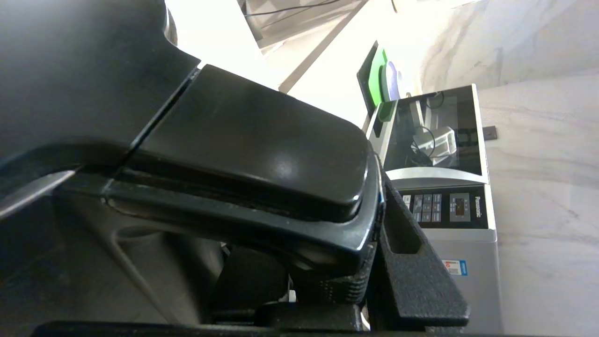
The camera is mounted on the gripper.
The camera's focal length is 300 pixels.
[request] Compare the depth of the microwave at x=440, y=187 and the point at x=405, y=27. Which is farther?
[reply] The point at x=405, y=27 is deeper.
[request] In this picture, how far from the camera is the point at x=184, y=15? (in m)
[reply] The depth is 0.370 meters.
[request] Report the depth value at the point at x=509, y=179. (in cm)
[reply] 94.4 centimeters, roughly.
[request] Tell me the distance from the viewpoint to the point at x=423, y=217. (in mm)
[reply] The camera is 525 millimeters from the point at x=423, y=217.
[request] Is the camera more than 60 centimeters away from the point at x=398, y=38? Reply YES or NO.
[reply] YES.
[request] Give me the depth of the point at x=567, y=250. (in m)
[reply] 0.713 meters.
